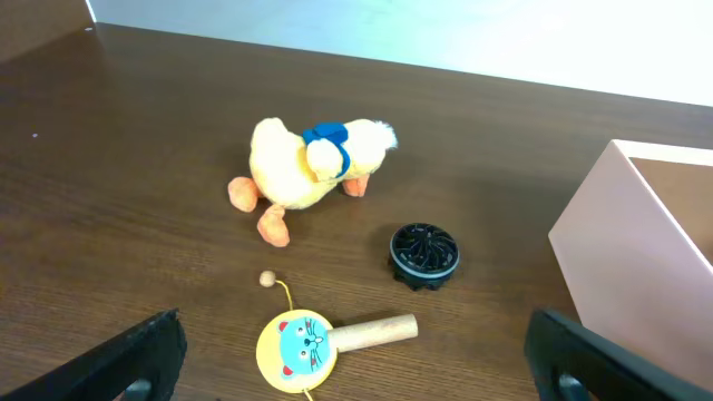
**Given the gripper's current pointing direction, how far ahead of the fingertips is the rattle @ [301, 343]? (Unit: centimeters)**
Projected onto the approach axis, the distance from the fingertips to the rattle @ [301, 343] comes to 9.0cm.

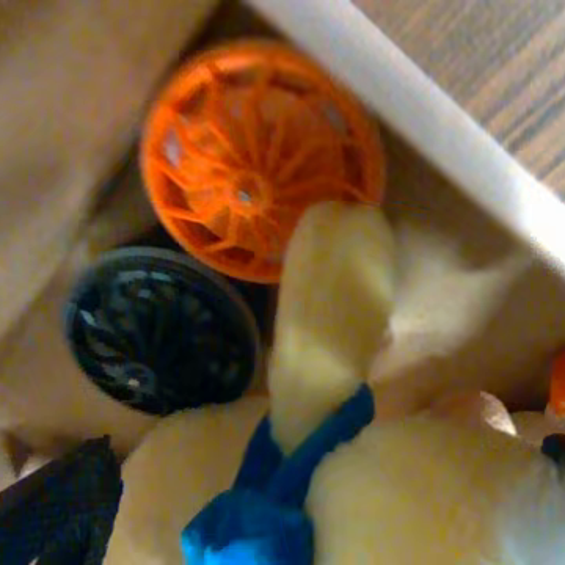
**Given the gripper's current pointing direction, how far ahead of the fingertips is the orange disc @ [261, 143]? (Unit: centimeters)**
Projected onto the approach axis, the distance from the fingertips to the orange disc @ [261, 143] comes to 3.8cm.

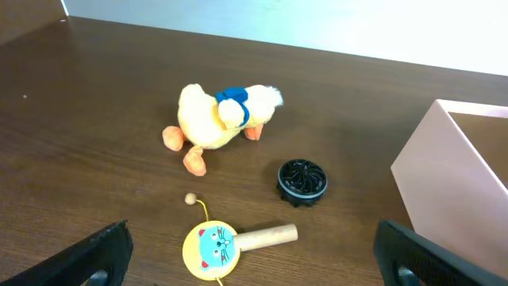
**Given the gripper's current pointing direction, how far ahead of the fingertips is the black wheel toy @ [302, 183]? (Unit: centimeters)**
Projected onto the approach axis, the distance from the fingertips to the black wheel toy @ [302, 183] comes to 15.0cm.

